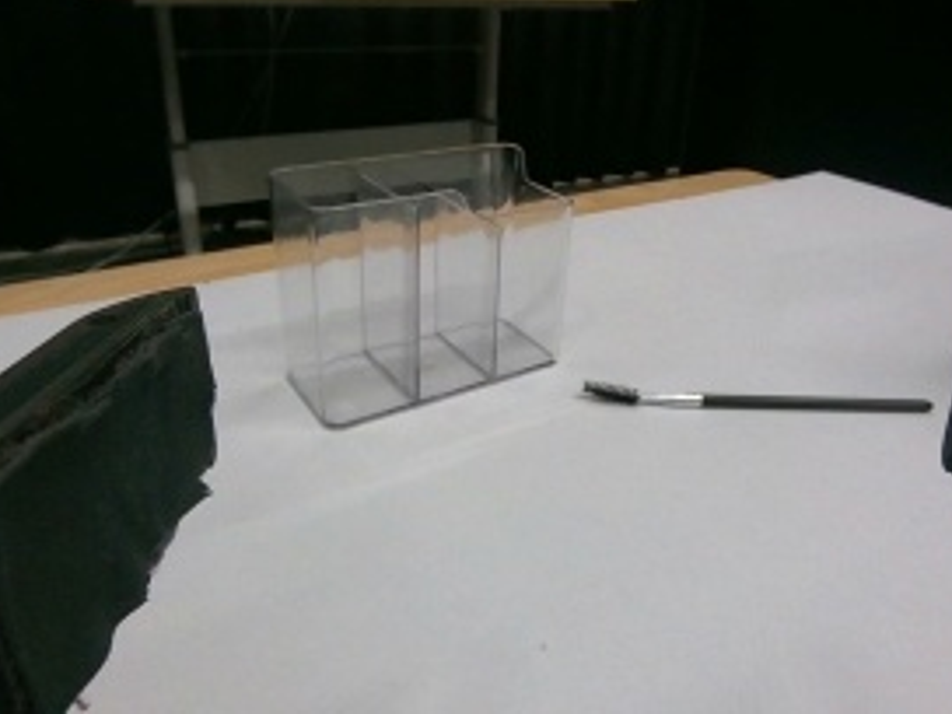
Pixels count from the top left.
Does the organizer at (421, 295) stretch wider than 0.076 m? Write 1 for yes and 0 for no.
1

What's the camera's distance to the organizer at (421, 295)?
~0.329 m

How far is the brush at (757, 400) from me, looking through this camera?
~0.365 m

